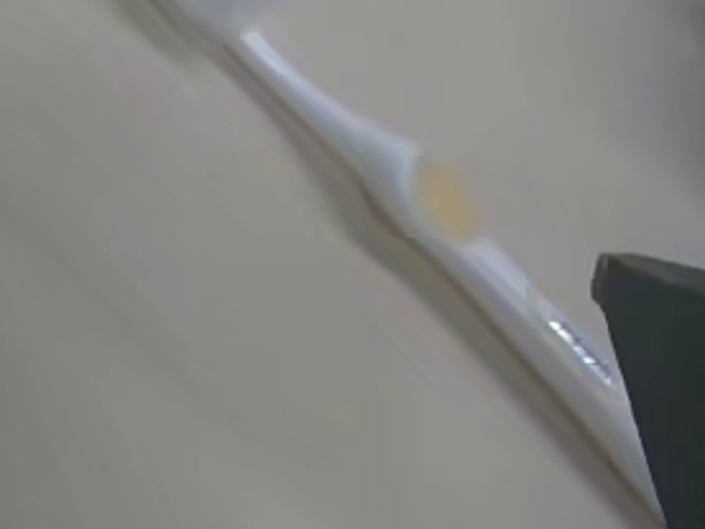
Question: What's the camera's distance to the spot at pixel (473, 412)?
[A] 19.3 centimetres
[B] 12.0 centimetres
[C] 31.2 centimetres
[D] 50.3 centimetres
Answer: A

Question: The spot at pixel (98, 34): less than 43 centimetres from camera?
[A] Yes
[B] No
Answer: A

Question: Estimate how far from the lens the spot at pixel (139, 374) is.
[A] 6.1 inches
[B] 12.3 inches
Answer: A

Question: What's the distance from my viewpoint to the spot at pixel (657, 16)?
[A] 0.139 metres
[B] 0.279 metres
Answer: B

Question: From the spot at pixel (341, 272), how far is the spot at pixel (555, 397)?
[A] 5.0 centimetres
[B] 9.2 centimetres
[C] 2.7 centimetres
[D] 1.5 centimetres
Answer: A

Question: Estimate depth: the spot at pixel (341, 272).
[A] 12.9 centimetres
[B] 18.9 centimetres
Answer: B

